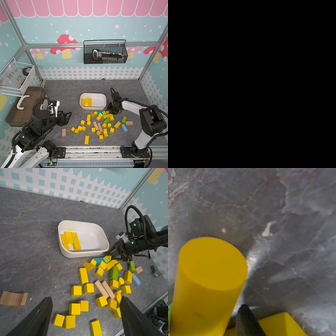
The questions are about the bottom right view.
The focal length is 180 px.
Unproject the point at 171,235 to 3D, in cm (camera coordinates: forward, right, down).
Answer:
(9.3, -4.4, -0.8)

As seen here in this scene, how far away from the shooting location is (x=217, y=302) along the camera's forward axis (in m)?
0.073

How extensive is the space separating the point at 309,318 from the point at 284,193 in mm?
63

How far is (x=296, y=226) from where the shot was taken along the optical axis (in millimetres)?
82

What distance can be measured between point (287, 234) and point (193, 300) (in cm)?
4.7

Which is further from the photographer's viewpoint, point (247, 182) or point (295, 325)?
point (295, 325)

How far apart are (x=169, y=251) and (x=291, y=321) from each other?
0.073 m

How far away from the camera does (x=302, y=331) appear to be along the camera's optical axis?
0.360ft

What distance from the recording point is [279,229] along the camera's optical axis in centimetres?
8.4

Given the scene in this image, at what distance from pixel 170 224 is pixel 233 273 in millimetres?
43

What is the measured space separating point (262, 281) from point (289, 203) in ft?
0.134

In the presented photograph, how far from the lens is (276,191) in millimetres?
75

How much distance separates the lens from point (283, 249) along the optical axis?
0.089 m

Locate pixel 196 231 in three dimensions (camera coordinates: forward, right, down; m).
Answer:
(0.090, -0.028, -0.009)

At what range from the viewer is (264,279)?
0.327ft

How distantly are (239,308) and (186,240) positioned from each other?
0.142ft

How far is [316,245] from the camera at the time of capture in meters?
0.086

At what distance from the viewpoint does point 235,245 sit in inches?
3.57

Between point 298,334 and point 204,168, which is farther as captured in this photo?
point 298,334

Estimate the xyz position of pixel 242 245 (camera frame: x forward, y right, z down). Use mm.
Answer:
(90, -5, -3)
